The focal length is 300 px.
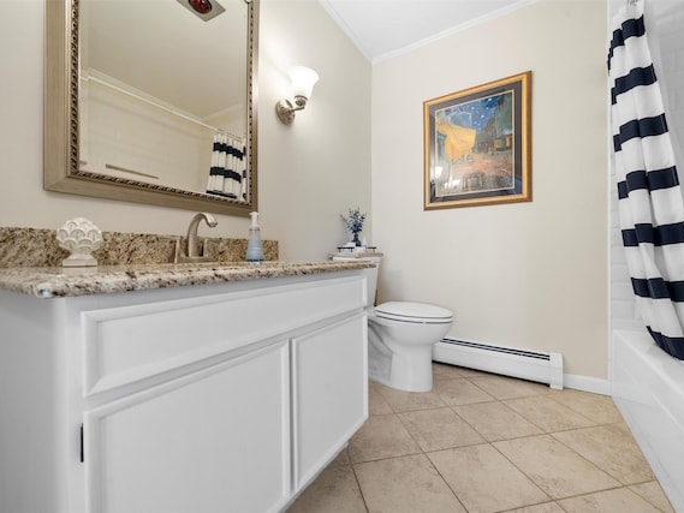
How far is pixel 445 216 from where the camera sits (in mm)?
2215

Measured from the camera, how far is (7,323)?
25.4 inches

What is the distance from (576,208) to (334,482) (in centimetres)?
193

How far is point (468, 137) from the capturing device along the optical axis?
83.3 inches

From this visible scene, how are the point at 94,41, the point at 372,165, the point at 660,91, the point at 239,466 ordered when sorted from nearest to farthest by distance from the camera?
the point at 239,466
the point at 94,41
the point at 660,91
the point at 372,165

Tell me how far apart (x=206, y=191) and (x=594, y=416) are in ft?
6.96

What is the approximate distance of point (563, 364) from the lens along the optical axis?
1817 mm

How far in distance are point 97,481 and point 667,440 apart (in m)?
1.57

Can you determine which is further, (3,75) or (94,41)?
(94,41)

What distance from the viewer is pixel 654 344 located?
4.46ft

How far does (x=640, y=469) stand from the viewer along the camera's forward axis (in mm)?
1147

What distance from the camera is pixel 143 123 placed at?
1042 millimetres

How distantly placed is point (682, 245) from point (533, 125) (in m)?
1.13

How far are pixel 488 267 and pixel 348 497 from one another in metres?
1.60

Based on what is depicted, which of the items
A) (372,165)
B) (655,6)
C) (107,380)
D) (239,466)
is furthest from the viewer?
(372,165)

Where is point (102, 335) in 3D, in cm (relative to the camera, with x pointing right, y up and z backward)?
(-38, -12, -48)

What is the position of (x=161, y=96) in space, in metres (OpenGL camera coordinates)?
(-0.65, 0.57, -1.09)

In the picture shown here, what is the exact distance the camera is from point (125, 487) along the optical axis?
0.51 m

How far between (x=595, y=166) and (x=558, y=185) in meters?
0.20

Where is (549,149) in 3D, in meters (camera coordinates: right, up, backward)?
(1.29, 0.66, -1.86)

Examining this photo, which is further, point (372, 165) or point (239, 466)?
point (372, 165)

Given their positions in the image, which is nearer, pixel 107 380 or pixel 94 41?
pixel 107 380

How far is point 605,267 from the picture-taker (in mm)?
1719
